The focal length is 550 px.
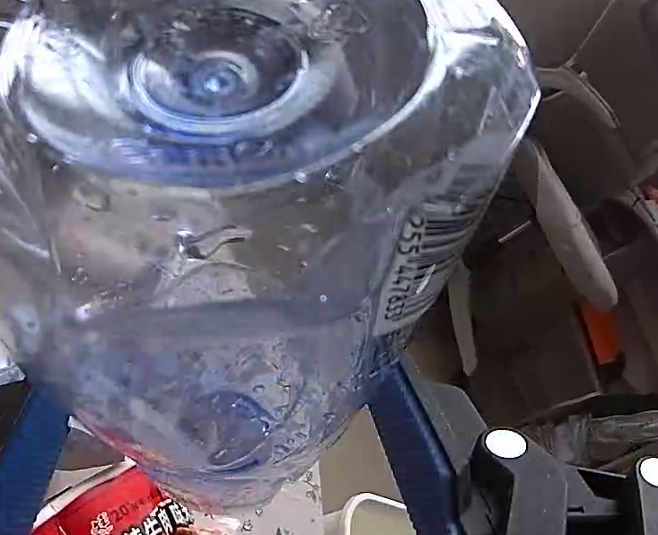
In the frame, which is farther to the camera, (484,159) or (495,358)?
(495,358)

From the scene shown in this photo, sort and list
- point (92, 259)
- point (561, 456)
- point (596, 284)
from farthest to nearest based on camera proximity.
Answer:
1. point (561, 456)
2. point (596, 284)
3. point (92, 259)

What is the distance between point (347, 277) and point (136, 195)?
0.027 metres

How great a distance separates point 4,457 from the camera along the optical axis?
0.071 m

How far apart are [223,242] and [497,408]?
1.753m

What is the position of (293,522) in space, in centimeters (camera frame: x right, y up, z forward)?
(-2.1, -20.6, 41.2)

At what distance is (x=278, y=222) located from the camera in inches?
2.56

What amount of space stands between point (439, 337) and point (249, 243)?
4.946ft

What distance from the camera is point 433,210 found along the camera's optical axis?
6.9 centimetres

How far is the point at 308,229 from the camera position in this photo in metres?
0.066

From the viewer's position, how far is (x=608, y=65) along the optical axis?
4.150 feet

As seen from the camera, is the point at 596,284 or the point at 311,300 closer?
the point at 311,300

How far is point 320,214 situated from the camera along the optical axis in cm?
6.6

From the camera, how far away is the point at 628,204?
1483 millimetres

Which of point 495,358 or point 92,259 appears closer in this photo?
point 92,259

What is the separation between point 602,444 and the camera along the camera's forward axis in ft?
4.307

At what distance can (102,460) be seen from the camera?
226 mm

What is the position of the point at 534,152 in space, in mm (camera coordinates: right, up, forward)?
(483, 249, 1201)

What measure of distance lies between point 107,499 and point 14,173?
0.213m

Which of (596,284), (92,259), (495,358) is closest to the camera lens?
(92,259)

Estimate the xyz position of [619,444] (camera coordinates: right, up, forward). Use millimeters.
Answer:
(787, -482, 1276)

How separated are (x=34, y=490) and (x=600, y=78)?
60.02 inches

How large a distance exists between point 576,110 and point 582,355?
30.90 inches
